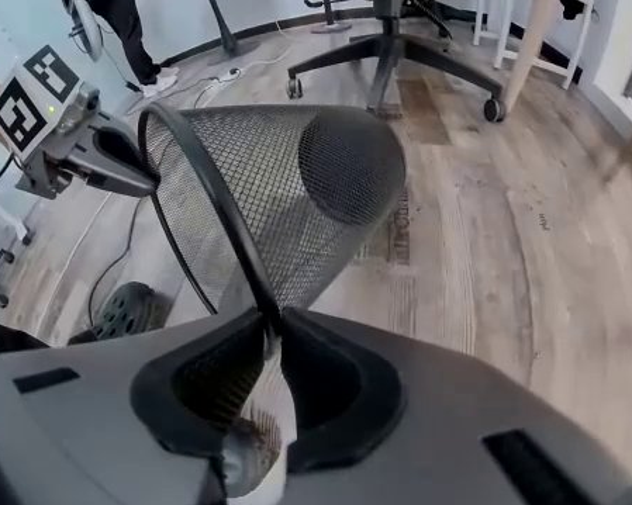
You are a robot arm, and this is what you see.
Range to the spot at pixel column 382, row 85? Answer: ~15.6 in
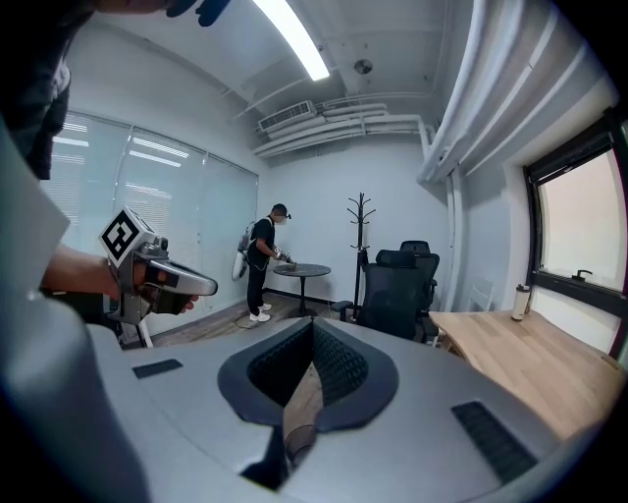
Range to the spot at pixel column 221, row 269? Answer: ~79.6 in
